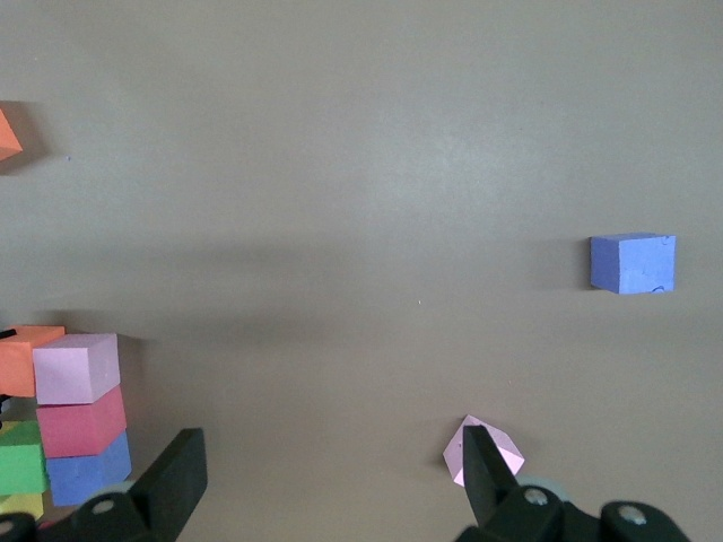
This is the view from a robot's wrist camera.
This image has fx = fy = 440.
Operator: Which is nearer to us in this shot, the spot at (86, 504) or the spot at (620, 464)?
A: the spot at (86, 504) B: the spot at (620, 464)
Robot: A
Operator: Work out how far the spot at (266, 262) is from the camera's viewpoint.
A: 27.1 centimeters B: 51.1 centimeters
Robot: B
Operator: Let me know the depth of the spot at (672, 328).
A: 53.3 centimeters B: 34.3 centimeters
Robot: A
